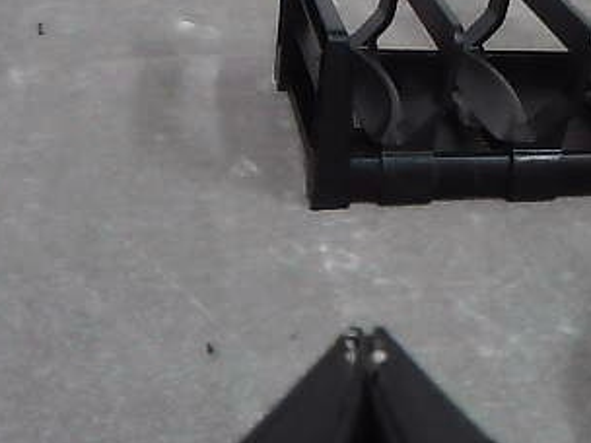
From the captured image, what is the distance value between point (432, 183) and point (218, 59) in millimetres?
157

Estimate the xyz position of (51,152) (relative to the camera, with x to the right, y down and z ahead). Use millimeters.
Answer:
(-104, -30, 389)

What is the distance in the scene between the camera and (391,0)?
16.88 inches

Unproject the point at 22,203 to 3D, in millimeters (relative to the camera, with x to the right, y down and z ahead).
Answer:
(-107, -8, 358)

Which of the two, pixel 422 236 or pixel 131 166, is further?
pixel 131 166

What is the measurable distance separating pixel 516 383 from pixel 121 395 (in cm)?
12.9

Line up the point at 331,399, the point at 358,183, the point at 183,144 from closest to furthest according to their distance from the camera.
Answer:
the point at 331,399, the point at 358,183, the point at 183,144

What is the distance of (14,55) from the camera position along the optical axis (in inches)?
17.97

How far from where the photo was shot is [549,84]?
1.512 feet

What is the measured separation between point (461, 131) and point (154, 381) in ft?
0.648

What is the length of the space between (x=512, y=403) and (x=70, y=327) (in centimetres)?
14.9

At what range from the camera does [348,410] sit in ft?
0.347

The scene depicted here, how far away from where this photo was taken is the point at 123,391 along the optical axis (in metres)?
0.284

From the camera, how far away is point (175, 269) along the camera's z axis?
332 mm

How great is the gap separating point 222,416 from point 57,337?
0.210 ft

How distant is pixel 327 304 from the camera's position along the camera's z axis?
32.2cm

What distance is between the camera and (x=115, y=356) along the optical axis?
0.295 meters

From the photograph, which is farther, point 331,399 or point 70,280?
point 70,280

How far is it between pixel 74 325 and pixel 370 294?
10.4cm

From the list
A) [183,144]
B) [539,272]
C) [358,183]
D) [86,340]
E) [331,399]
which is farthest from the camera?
[183,144]

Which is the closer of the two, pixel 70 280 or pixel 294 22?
pixel 70 280

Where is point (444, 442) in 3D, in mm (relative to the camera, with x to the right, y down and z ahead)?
(16, 23, 94)

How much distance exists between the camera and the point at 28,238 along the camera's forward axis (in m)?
0.341
